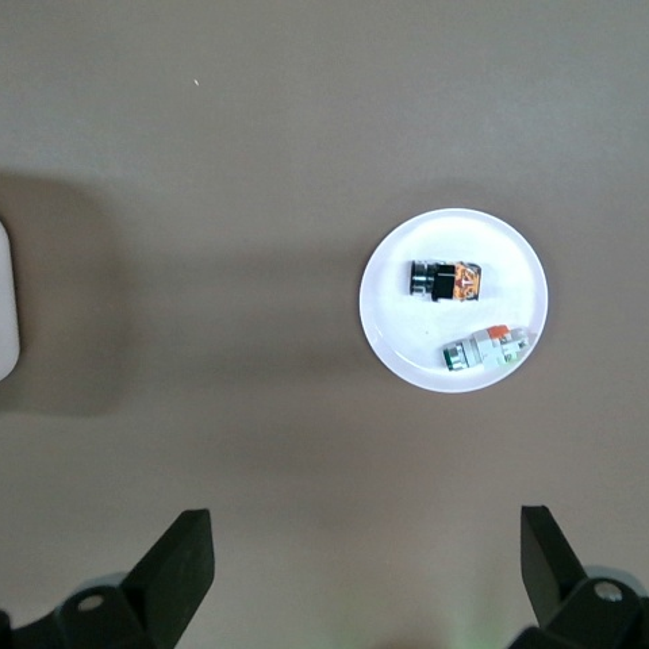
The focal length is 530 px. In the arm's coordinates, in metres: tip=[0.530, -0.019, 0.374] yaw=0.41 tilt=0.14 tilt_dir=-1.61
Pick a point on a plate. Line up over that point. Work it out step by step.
Plate: pixel (450, 237)
Spot straight below the gripper: (409, 295)
Offset right in the image ≈ 0.041 m
Offset up in the image ≈ 0.057 m
Image right, in the arm's axes = (cos(yaw), sin(yaw)) = (cos(0.41), sin(0.41)) = (0.917, 0.399)
Image up, in the arm's axes = (-sin(yaw), cos(yaw)) = (-0.399, 0.917)
Move = offset right × image right + offset up × image up = 0.041 × (0.917, 0.399) + 0.057 × (-0.399, 0.917) = (0.015, 0.069) m
New position = tip + move = (0.530, -0.019) + (0.015, 0.069) = (0.545, 0.050) m
Length of the move = √(0.015² + 0.069²) = 0.071 m
Already lined up (within 0.02 m)? 0.071 ≥ 0.02, so no
